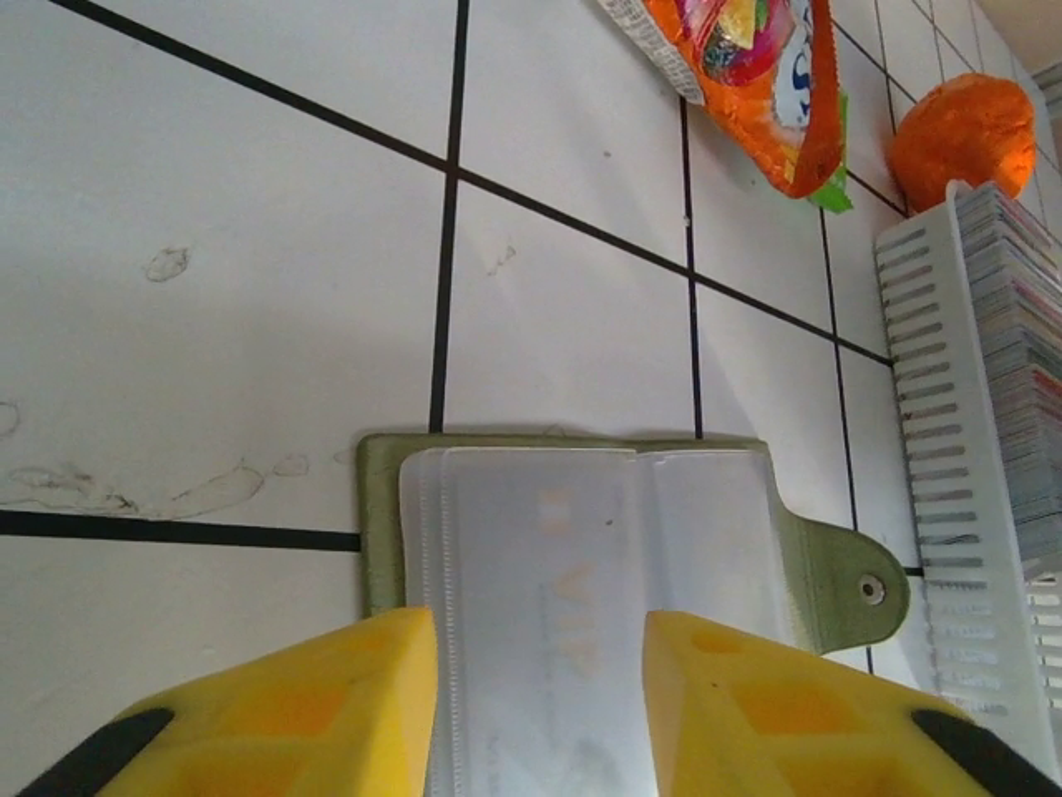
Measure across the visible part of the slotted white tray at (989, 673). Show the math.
True size ≈ 3.9 cm
Edges: (913, 496), (1004, 481)
Size in pixels = √((1004 − 913)² + (496 − 481)²) = 92 px
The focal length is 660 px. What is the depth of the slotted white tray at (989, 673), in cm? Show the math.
Depth = focal length × true size ÷ size in pixels = 660 × 3.9 ÷ 92 = 28.0 cm
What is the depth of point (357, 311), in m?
0.152
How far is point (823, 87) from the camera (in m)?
0.254
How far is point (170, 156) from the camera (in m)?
0.133
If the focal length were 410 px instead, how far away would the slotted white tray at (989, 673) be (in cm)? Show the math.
Depth = focal length × true size ÷ size in pixels = 410 × 3.9 ÷ 92 = 17.4 cm
